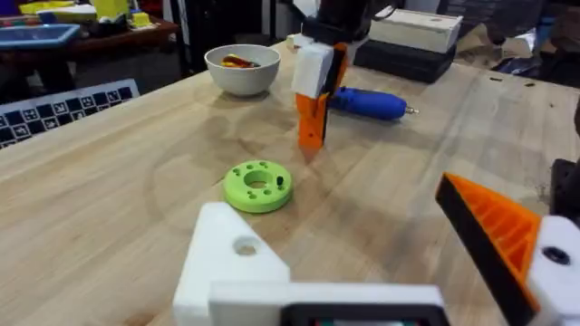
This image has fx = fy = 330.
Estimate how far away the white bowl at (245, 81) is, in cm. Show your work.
Real size: about 13.1 cm
Edge pixels: (208, 70), (277, 70)
Apparent size = 277 - 208 = 69 px
Depth = focal length * real size / apparent size = 330 * 13.1 / 69 = 62.7 cm
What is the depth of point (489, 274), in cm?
16.0
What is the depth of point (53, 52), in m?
1.199
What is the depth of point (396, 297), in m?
0.102
